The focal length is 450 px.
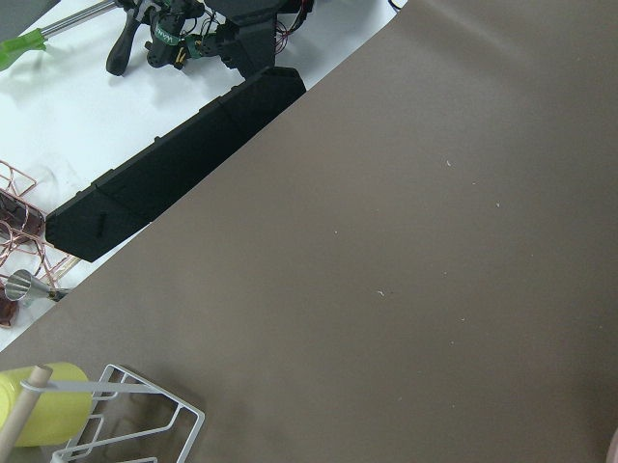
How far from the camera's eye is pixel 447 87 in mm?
535

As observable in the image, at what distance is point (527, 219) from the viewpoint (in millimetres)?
460

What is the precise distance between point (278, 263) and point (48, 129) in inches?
23.33

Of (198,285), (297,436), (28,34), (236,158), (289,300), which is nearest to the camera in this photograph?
(297,436)

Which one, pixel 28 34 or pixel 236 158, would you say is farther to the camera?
pixel 28 34

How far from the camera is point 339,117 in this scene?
1.831 feet

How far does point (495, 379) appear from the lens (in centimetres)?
41.8

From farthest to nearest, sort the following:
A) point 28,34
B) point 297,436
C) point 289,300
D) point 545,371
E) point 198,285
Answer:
1. point 28,34
2. point 198,285
3. point 289,300
4. point 297,436
5. point 545,371

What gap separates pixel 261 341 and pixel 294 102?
0.999 ft

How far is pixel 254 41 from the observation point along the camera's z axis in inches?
25.06

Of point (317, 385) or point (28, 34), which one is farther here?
point (28, 34)

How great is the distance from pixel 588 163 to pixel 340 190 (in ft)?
0.856

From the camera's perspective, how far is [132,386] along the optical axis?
451 mm

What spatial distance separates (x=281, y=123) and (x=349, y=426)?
36.5cm

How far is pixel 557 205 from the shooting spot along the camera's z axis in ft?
1.500

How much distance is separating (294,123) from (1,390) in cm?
40.9

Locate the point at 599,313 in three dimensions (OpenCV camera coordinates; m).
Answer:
(0.268, 0.073, 0.415)

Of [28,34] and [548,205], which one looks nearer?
[548,205]

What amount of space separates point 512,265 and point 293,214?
0.242 metres

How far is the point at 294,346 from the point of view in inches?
18.69

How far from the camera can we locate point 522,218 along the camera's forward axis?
1.515 ft

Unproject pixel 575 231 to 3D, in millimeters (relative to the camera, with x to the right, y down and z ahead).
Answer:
(264, -2, 444)

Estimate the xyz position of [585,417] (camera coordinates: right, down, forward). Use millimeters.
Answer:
(241, 160, 390)
